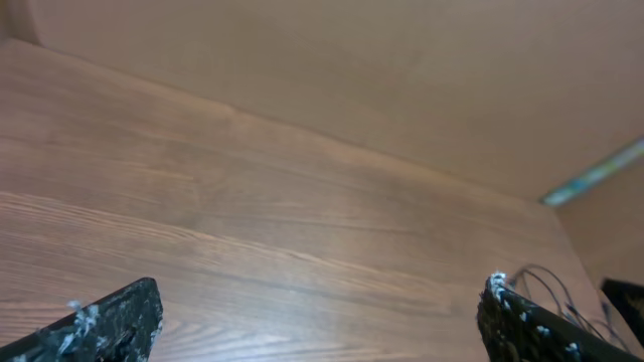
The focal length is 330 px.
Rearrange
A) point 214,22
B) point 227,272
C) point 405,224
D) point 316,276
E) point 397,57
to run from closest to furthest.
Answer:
point 227,272
point 316,276
point 214,22
point 397,57
point 405,224

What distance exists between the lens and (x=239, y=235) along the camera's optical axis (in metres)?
0.643

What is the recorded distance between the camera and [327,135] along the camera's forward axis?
3.020ft

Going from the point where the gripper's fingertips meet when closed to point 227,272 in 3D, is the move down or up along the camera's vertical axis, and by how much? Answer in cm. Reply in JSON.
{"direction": "down", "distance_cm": 13.1}

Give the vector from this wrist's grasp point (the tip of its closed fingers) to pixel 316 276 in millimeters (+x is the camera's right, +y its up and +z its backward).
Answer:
(-12, -155, -557)

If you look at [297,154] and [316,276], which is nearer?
[316,276]

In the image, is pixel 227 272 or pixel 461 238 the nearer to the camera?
pixel 227 272

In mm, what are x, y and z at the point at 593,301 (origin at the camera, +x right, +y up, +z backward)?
(764, -339, -915)

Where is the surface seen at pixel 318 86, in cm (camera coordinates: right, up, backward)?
(-1.1, 23.3, -80.8)

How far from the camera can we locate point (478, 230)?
91.3 centimetres

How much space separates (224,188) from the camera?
2.276ft

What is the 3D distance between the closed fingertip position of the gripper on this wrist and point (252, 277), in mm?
544

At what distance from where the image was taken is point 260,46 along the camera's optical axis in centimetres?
73.5

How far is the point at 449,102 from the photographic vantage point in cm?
82.8

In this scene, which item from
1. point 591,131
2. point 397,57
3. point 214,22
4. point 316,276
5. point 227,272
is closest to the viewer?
point 227,272

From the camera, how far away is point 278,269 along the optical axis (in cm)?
63.0

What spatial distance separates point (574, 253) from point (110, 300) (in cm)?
127.7

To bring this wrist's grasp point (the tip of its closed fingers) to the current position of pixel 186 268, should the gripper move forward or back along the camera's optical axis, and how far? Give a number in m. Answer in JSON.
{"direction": "forward", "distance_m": 0.473}

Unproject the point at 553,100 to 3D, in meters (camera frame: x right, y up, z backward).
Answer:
(0.578, 0.204, -0.811)

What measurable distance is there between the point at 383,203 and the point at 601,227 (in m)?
0.703

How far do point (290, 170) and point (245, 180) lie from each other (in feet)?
0.387

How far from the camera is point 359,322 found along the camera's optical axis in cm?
62.6

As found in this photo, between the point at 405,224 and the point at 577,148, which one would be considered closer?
the point at 405,224

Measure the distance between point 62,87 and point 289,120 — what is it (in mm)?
507

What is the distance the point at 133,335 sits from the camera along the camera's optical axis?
8.3 cm

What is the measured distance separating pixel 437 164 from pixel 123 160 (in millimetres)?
828

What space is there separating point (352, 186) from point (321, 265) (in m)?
0.245
